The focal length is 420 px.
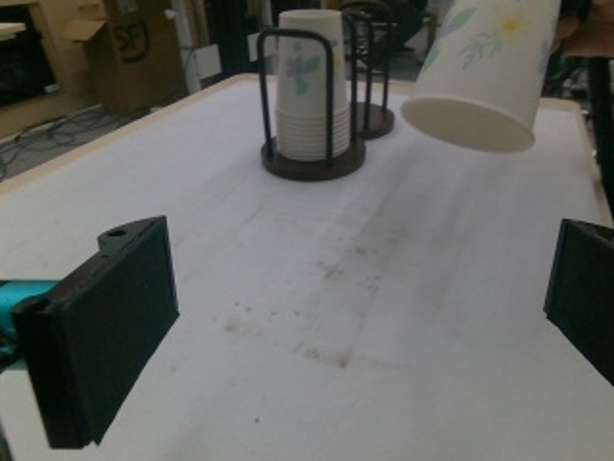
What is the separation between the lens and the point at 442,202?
35.3 cm

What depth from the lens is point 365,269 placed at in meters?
0.283

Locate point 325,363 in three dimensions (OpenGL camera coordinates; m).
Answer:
(0.010, -0.071, -0.220)

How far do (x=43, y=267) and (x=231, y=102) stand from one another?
1.252 feet

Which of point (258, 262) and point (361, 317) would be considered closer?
point (361, 317)

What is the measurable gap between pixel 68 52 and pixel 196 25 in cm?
79.8

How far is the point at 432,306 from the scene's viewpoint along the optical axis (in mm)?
251

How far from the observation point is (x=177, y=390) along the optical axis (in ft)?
0.695

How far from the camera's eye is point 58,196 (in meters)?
0.393

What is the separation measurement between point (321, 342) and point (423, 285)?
80mm

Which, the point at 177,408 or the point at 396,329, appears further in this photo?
the point at 396,329

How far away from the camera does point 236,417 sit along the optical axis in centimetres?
19.8

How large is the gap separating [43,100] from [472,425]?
9.342 feet

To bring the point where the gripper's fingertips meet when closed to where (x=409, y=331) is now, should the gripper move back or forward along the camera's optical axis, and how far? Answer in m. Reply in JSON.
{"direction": "forward", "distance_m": 0.123}

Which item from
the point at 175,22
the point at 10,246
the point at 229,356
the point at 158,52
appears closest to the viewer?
the point at 229,356

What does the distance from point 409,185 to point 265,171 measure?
0.462 ft

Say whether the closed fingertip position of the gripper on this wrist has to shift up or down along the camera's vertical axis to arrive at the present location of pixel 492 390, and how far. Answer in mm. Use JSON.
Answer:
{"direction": "down", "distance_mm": 72}

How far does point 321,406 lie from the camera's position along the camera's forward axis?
200mm

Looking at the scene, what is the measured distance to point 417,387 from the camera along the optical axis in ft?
0.673

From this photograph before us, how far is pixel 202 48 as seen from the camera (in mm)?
2199

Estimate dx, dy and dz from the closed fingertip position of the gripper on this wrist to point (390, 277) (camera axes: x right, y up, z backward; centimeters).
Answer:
(4.2, -2.4, -16.2)

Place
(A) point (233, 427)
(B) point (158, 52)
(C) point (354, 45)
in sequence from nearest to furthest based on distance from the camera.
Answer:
(A) point (233, 427) < (C) point (354, 45) < (B) point (158, 52)

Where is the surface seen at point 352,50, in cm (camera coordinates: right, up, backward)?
(4.3, 17.0, -39.2)

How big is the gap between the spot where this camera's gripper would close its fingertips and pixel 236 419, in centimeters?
12.6

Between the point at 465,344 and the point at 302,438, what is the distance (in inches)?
4.01

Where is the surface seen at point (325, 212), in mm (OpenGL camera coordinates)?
(16, 15, -347)

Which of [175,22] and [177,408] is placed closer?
[177,408]
